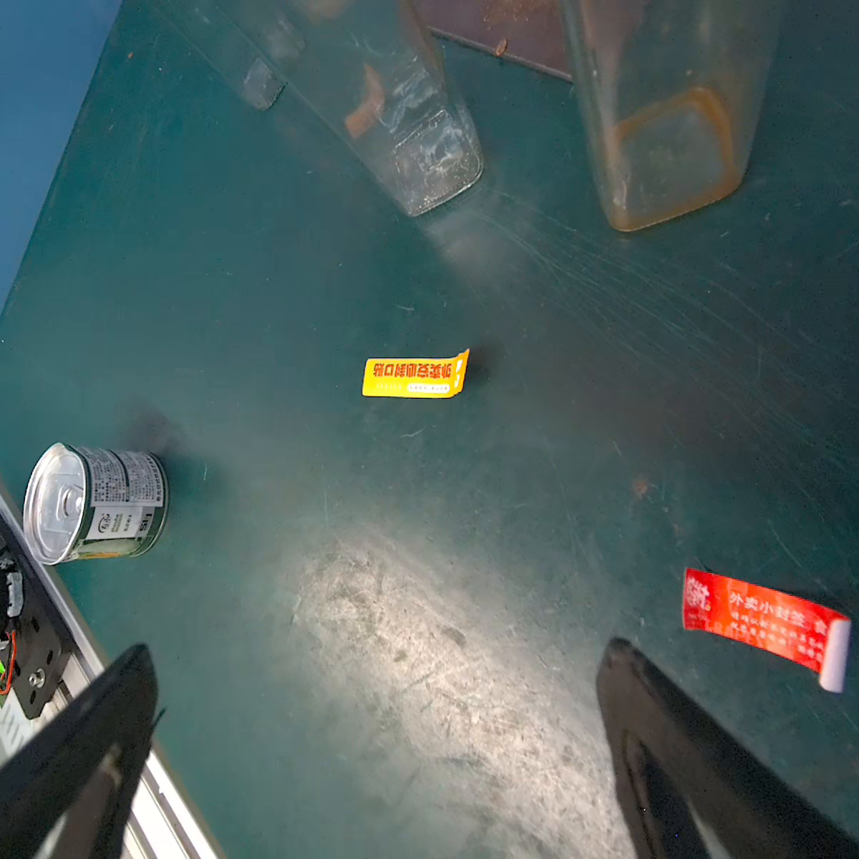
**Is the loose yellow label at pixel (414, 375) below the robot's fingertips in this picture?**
no

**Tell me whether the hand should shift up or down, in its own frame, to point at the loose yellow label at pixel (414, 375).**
down

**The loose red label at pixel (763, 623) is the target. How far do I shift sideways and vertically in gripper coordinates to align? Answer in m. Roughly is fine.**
right: 0.15 meters, down: 0.06 meters

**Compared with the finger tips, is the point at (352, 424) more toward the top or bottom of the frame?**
top

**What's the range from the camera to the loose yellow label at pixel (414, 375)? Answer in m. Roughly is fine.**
0.27 meters

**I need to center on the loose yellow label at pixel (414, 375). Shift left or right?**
right

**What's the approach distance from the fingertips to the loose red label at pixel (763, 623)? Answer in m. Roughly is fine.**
0.07 meters

